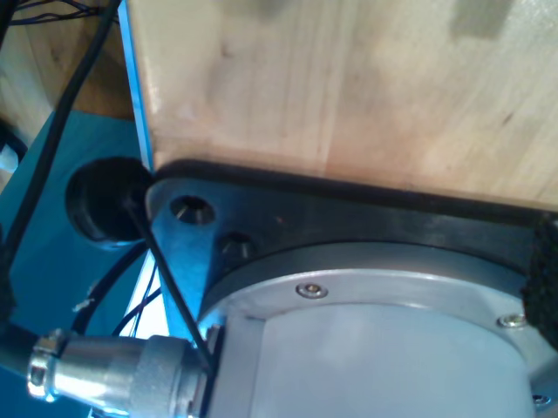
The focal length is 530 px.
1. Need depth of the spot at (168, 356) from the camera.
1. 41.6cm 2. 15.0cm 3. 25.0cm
2.
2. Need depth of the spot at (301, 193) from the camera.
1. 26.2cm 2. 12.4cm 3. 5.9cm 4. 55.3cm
2.
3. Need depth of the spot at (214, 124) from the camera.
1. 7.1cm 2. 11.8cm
2.
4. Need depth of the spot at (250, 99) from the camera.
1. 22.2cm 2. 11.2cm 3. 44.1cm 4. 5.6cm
2.
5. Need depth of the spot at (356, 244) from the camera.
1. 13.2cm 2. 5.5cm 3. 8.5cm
1.
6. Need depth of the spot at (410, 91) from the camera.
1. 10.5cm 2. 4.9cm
1.
